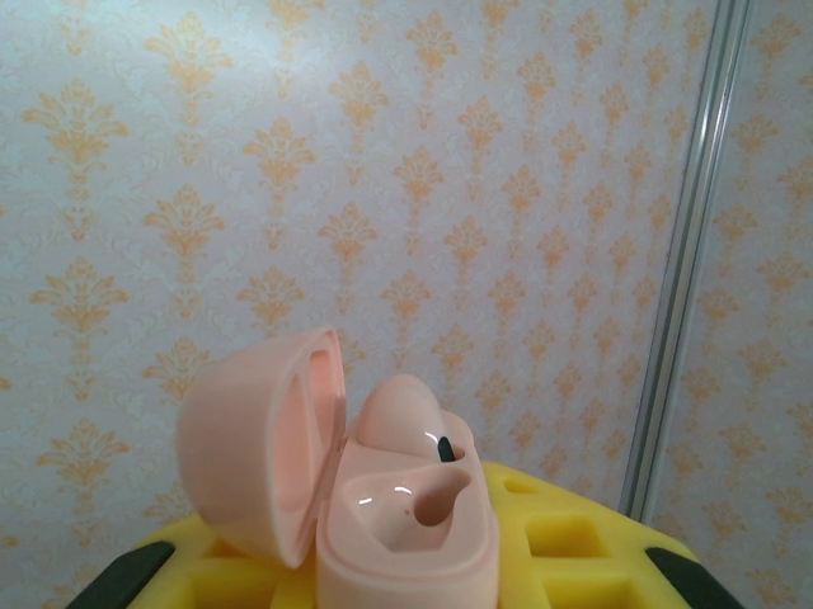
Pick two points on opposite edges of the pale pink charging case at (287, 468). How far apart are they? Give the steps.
Physical span ≈ 3.9 cm
Edges: (179, 468), (480, 468)
Span in pixels = 480 - 179 = 301 px
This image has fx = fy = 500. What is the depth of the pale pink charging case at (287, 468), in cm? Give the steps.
Depth = focal length * physical span / span in pixels = 500 * 3.9 / 301 = 6.5 cm
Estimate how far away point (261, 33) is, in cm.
39.1
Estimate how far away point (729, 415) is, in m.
0.725
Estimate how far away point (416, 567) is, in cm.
5.0
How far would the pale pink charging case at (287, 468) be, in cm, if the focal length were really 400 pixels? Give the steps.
Depth = focal length * physical span / span in pixels = 400 * 3.9 / 301 = 5.2 cm
